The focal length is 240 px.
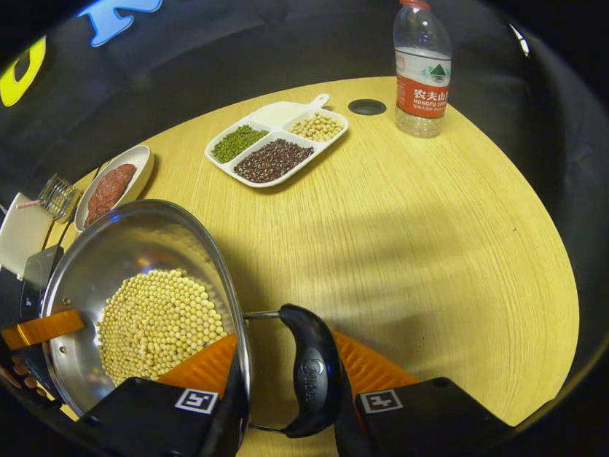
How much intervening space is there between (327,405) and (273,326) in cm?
9.6

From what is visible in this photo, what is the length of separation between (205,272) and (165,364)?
10.6cm

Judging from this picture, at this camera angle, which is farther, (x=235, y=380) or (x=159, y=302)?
(x=159, y=302)

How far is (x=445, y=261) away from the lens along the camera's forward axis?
0.156 meters

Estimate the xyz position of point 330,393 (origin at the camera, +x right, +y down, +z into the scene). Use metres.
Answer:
(0.012, 0.075, 0.072)

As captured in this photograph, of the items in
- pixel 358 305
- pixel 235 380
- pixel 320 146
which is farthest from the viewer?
pixel 320 146

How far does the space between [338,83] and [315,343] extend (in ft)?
1.534

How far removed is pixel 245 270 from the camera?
0.190 meters

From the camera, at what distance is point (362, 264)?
0.562ft

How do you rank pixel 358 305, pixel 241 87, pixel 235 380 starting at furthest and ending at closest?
1. pixel 241 87
2. pixel 358 305
3. pixel 235 380

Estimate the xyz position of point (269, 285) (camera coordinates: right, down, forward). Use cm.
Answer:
(-2.8, 5.1, 17.8)

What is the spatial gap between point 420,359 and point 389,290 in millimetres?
63

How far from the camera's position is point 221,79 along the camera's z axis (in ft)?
1.149

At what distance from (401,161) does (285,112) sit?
0.585ft

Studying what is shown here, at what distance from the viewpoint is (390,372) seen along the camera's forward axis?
82 mm

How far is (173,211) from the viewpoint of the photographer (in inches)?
6.26

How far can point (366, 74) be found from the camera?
0.360m

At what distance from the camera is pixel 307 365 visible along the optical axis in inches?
3.24

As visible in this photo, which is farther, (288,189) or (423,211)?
(288,189)

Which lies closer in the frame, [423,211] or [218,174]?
[423,211]

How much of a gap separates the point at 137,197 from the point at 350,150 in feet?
1.055

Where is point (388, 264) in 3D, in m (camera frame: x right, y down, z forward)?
(0.064, 0.030, 0.166)

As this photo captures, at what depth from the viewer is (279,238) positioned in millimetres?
200
